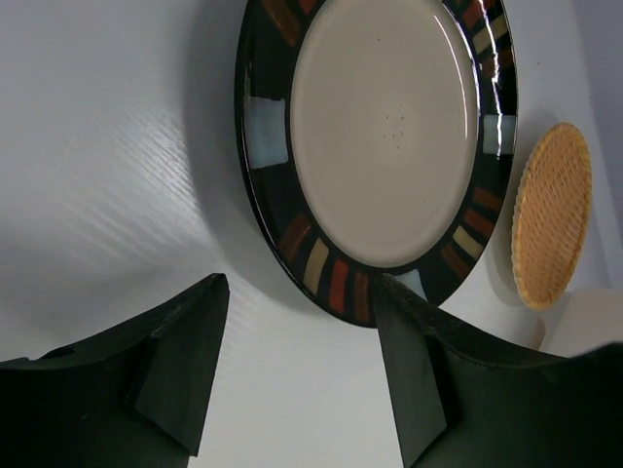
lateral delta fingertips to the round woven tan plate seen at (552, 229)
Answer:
Right by 252 millimetres
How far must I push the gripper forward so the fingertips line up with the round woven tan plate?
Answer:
170 millimetres
